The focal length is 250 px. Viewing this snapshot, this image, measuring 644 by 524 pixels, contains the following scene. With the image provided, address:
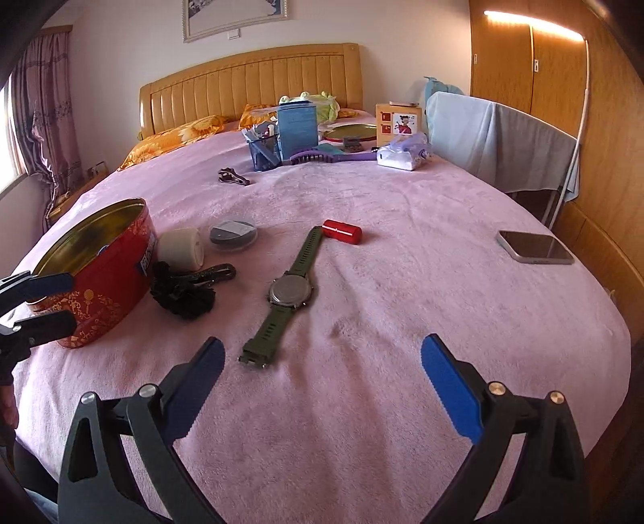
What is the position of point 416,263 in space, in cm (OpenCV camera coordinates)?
(10.9, -0.6, 28.2)

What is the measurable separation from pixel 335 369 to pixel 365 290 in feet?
0.323

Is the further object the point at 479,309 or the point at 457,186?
the point at 457,186

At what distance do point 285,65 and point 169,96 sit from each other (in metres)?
0.944

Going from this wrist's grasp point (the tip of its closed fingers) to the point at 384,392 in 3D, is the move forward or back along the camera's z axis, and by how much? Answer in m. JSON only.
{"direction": "forward", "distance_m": 0.036}

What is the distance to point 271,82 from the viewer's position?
1.381m

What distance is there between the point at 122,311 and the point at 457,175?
2.279 ft

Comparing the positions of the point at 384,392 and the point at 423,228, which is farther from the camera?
the point at 423,228

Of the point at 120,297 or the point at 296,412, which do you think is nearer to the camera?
the point at 296,412

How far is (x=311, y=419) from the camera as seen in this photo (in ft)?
0.494

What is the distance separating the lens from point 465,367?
0.265 ft

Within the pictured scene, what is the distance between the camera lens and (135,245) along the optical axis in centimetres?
24.2

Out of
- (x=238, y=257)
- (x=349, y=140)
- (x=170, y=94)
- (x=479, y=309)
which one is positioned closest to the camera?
(x=479, y=309)

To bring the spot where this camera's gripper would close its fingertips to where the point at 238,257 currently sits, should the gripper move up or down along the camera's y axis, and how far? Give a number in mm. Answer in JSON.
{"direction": "up", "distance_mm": 51}

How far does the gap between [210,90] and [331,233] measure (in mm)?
1835

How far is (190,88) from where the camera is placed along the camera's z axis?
1294mm

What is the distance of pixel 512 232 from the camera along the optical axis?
301 mm

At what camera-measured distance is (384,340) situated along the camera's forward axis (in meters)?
0.205

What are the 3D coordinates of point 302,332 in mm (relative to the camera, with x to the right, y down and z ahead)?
(-20, 59, 221)

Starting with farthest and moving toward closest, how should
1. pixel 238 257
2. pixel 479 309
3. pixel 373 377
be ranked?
1. pixel 238 257
2. pixel 479 309
3. pixel 373 377

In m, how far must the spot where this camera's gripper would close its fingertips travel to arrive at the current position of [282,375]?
0.081

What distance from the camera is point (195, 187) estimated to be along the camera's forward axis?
544 mm

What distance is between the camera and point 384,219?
36.9cm

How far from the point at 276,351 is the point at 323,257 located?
14.5cm

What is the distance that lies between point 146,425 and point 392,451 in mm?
147

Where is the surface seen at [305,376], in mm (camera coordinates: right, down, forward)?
(-16, 86, 182)

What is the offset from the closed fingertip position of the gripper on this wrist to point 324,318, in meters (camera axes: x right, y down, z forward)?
(-0.002, 0.011, 0.103)
